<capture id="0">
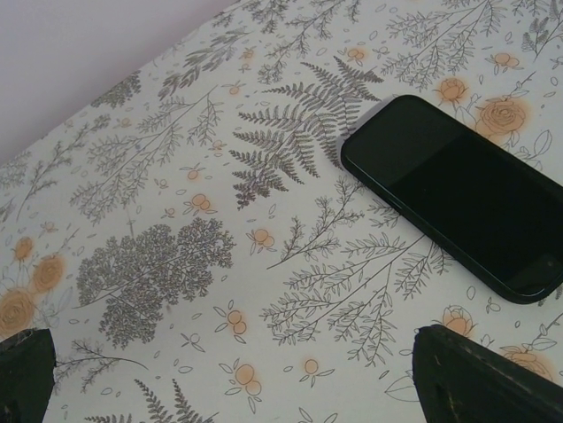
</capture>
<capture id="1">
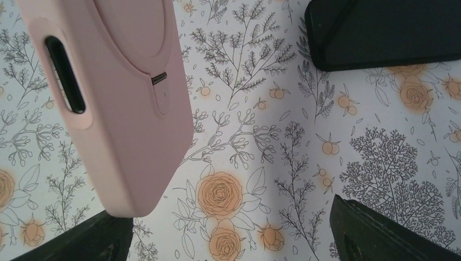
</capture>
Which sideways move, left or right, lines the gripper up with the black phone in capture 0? right
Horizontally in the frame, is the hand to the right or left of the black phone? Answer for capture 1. left
